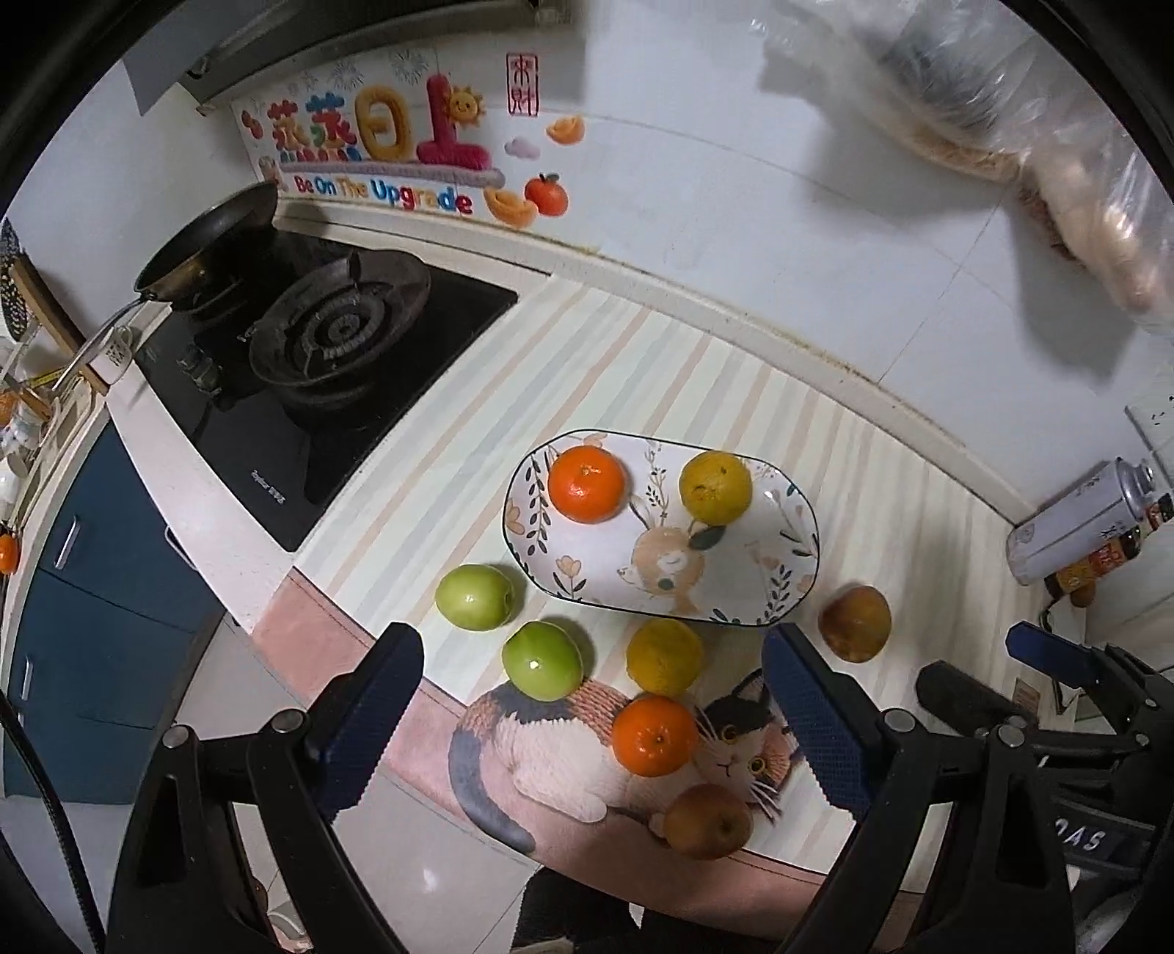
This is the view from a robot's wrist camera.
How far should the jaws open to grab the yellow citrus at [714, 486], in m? Somewhere near 0.060 meters.
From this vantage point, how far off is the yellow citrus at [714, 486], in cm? I'd estimate 34.9 centimeters.
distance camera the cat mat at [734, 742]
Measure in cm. I'd say 32.1 centimeters.
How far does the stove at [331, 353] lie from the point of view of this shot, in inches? It's about 17.6 inches away.
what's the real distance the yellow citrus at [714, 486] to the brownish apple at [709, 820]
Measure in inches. The distance is about 10.0 inches.
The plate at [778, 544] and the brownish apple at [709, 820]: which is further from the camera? The plate is more distant.
